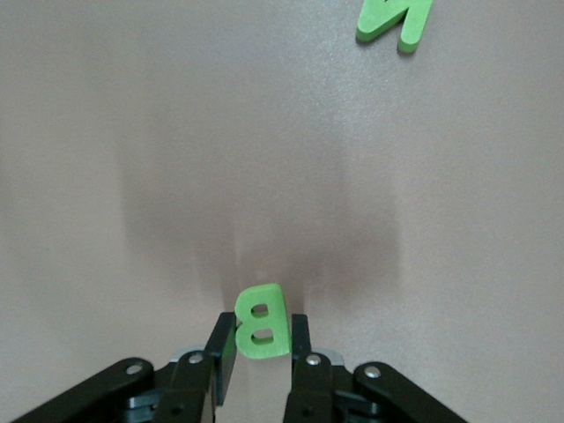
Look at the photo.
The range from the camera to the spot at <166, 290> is 7.0 inches.
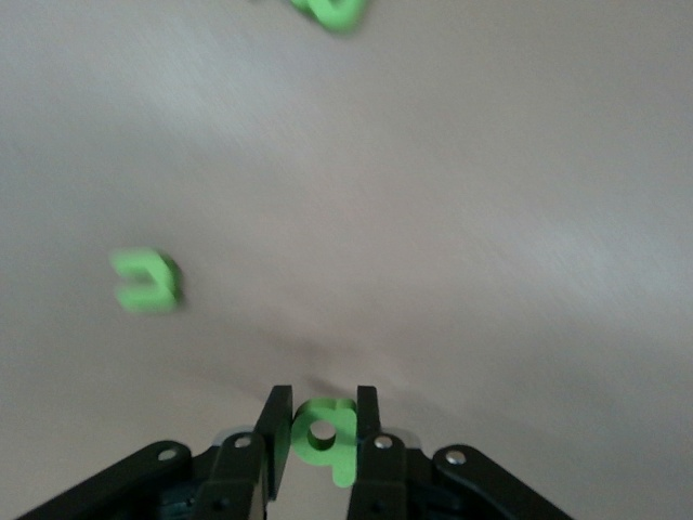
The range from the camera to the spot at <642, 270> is 6.9 inches.
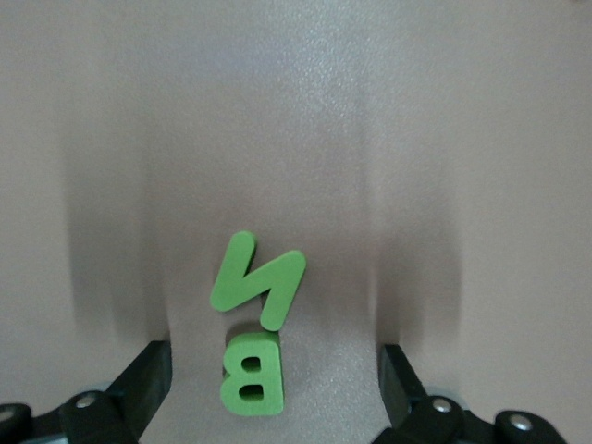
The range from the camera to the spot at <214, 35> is 5.2 inches.
